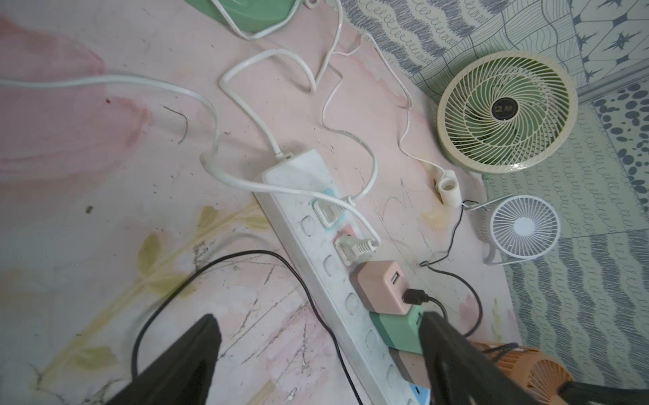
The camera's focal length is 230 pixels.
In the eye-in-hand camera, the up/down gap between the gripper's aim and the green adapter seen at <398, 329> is 11.1 cm down.
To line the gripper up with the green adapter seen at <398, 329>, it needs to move 7.2 cm to the right.
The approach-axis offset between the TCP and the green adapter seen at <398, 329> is 7.4 cm.
